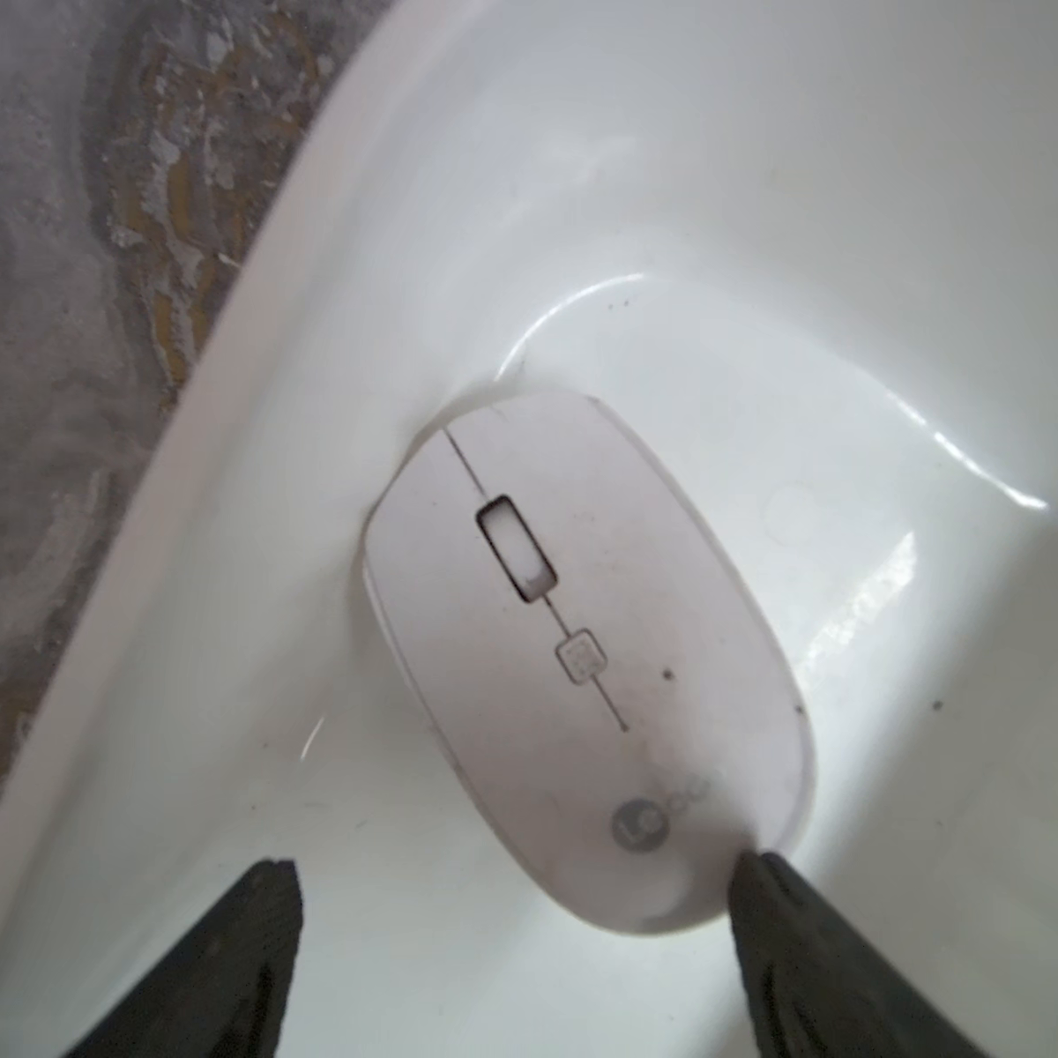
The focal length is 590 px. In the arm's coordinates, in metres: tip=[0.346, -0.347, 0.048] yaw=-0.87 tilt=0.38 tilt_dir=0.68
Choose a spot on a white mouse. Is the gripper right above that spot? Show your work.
White mouse: at (585, 659)
Going straight down, the gripper lands at: (516, 876)
Error right in the picture: about 0.011 m
Error up in the picture: about 0.033 m
Picture right, in the arm's axes = (cos(yaw), sin(yaw)) = (cos(-0.87), sin(-0.87)) = (0.645, -0.764)
Picture up, in the arm's axes = (-sin(yaw), cos(yaw)) = (0.764, 0.645)
Move = error right * picture right + error up * picture up = 0.011 * (0.645, -0.764) + 0.033 * (0.764, 0.645) = (0.032, 0.013) m
Goal = tip + move = (0.346, -0.347) + (0.032, 0.013) = (0.378, -0.334) m
Distance to move = sqrt(0.032^2 + 0.013^2) = 0.035 m
Lined up (within 0.02 m)? 0.035 >= 0.02, so no
